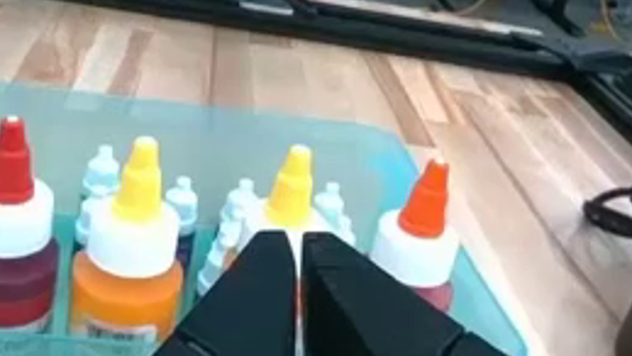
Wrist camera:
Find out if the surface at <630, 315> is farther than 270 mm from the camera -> yes
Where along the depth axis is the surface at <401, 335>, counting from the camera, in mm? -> 77
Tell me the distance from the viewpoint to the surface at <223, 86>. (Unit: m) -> 0.596
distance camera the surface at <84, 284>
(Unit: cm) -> 23.1
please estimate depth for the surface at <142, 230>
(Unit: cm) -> 22.9
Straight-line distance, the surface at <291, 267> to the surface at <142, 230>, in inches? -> 5.6
